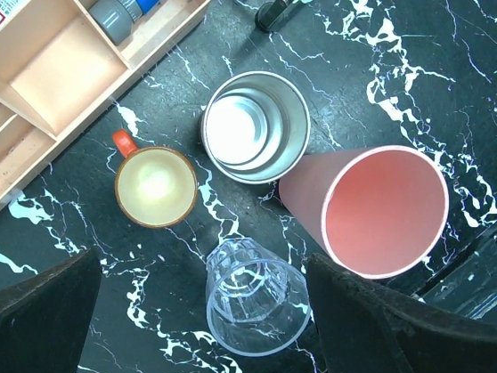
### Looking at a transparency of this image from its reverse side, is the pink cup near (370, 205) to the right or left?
Left.

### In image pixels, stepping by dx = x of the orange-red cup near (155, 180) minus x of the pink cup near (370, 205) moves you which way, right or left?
Left.

